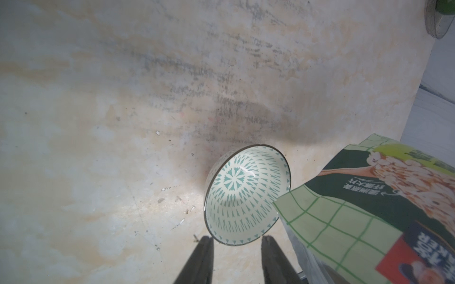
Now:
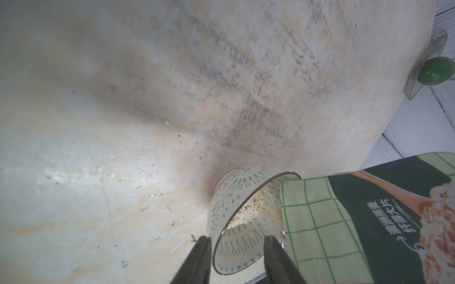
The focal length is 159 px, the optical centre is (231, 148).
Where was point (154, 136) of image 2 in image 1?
[152, 144]
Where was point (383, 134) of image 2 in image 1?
[422, 87]
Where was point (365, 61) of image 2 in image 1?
[340, 25]
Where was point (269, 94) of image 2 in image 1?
[237, 89]
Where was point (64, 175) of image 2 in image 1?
[103, 180]
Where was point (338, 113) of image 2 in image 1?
[329, 83]
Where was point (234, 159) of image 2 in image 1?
[225, 150]
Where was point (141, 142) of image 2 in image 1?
[144, 150]
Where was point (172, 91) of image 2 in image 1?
[155, 110]
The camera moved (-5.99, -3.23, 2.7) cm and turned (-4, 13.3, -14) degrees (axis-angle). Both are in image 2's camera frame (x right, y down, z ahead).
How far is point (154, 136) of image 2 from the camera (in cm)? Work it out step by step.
Match in image 1: (152, 144)
Lens distortion: small
Corrected for the turn = (152, 144) rotated by (4, -13.3, 14) degrees = (104, 104)
Disparity in x = 104 - 154 = -50 px
Pixels from centre = 104 - 231 = -127 px
Depth = (focal length · move right - pixels from centre · move ahead) / disparity = (159 · (-5.99) - (-127) · 2.7) / (-50) = (-952.41 - (-342.9)) / (-50) = -609.51 / (-50) = 12.2 cm
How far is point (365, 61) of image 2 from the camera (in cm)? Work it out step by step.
Match in image 1: (340, 25)
Lens distortion: small, but non-square pixels can throw off triangulation
Depth ≈ 25.9 cm
